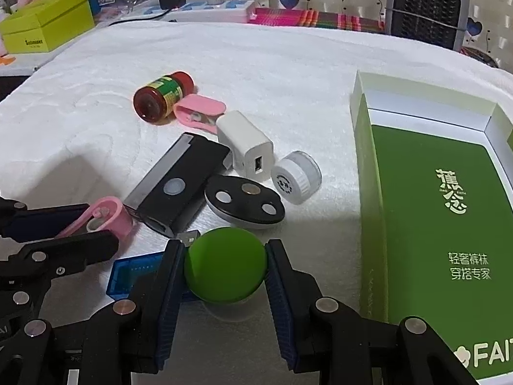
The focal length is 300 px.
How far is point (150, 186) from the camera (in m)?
0.183
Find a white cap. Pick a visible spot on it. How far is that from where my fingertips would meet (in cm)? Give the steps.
Where the fingertips would meet: pixel (224, 255), depth ≈ 12.9 cm
White cap: pixel (297, 177), depth ≈ 16.0 cm
Forward = object depth − fingertip depth = 16.0 − 12.9 = 3.1 cm
Right of the fingertips ≈ 4.0 cm
Down from the fingertips ≈ -3.4 cm
Distance = √(forward² + right² + down²) = √(3.1² + 4.0² + (-3.4)²) = 6.1 cm
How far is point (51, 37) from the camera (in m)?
0.519
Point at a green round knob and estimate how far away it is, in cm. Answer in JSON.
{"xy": [223, 260], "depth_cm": 10.9}
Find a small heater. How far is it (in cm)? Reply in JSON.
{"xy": [426, 7], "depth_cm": 27.5}
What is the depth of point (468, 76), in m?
0.254
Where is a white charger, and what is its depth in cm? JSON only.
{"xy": [247, 148], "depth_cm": 17.0}
